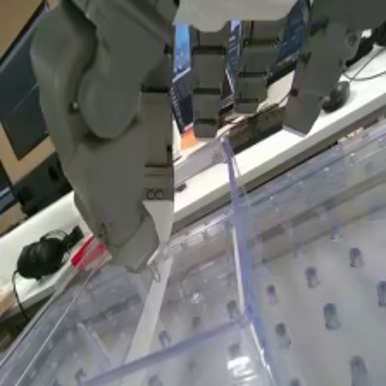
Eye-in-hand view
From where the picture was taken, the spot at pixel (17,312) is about 67.4 centimetres away.
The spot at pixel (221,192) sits 54.4 centimetres from the camera.
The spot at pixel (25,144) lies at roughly 116.5 centimetres from the camera.
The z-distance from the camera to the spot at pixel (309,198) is 19.5 centimetres.
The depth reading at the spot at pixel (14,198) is 122.4 centimetres.
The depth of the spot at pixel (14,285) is 66.8 centimetres.
